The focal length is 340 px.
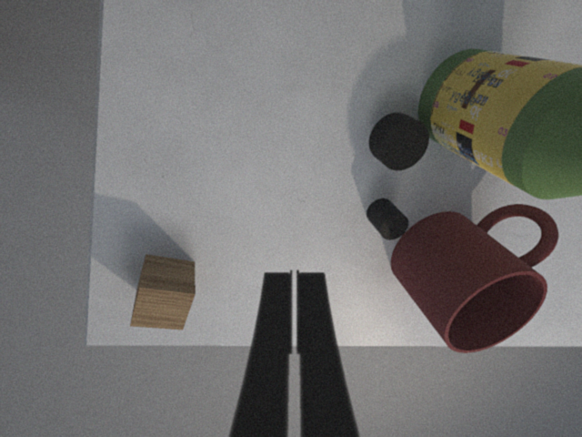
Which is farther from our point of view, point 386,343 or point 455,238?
point 386,343

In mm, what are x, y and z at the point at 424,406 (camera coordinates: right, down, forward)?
(761, 1073, 1919)

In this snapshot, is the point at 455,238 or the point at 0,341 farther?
the point at 0,341

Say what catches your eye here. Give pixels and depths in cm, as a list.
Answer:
- mug [466, 267]: 23.3 cm
- bottle [510, 117]: 16.0 cm
- block [164, 293]: 21.3 cm
- cap [398, 141]: 21.6 cm

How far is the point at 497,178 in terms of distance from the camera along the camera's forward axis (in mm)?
279

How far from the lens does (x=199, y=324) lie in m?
0.28

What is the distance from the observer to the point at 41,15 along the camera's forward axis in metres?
0.63

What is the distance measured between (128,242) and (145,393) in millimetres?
1297

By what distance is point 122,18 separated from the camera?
0.16m

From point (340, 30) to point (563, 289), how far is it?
409 millimetres

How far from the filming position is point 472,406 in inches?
82.26

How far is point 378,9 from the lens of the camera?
18.9 cm

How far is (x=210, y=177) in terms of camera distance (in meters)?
0.22

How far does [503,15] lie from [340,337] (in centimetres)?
29.0

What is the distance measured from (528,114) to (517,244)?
226 mm

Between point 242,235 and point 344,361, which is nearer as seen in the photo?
point 242,235

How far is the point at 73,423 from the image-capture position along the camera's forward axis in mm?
1252

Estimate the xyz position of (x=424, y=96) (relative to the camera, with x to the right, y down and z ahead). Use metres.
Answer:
(0.087, -0.080, 0.219)
